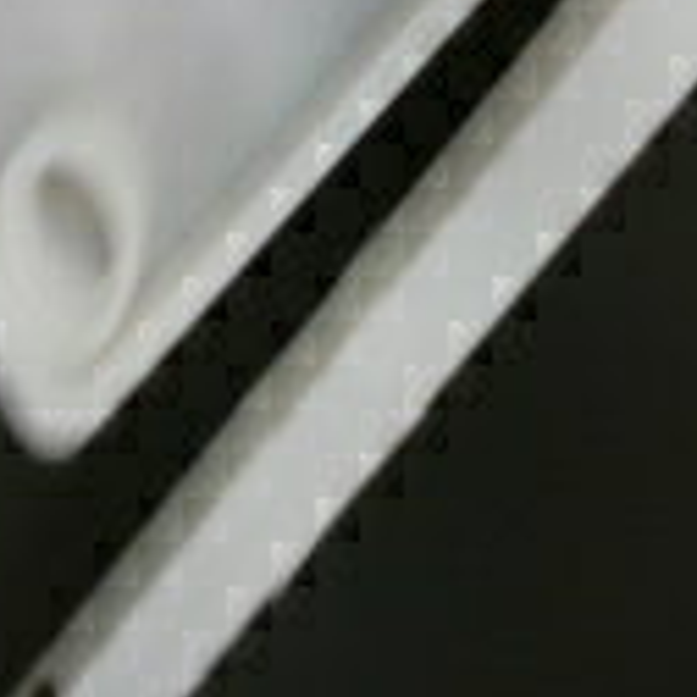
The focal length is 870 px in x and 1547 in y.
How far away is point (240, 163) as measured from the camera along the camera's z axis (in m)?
0.226

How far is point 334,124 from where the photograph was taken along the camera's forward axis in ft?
0.729

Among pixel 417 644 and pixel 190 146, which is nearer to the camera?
pixel 190 146

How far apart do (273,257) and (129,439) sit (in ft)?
0.164

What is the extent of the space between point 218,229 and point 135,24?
3.5 centimetres

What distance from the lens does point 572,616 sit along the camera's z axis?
263 mm

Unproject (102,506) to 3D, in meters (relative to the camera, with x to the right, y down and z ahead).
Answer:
(-0.069, 0.025, 0.246)

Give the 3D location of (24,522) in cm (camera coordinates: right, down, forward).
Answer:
(-9.0, 2.7, 24.7)

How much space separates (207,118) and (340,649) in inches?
3.89

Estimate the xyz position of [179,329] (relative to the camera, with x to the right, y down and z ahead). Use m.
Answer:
(-0.045, -0.003, 0.234)

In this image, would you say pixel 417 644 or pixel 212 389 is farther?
pixel 417 644

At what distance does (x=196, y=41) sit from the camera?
21.8cm

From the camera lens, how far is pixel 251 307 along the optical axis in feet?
0.762

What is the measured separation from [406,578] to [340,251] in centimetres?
6.3

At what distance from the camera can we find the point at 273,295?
0.232 m

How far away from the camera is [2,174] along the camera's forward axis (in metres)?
0.225

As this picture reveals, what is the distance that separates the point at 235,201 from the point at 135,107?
0.028 metres

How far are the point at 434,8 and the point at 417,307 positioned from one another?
42mm

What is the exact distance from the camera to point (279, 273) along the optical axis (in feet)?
0.757

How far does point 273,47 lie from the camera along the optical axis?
220 millimetres
